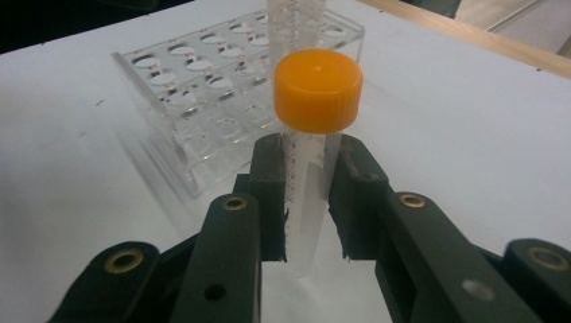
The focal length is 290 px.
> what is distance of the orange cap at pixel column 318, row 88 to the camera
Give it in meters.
roughly 0.06 meters
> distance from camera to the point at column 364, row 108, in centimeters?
roughly 26 centimeters
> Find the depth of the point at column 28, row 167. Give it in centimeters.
roughly 22 centimeters
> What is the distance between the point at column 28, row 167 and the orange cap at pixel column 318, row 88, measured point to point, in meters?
roughly 0.25 meters
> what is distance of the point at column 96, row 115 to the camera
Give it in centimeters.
roughly 25 centimeters
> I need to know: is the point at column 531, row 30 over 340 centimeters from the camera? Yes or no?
no
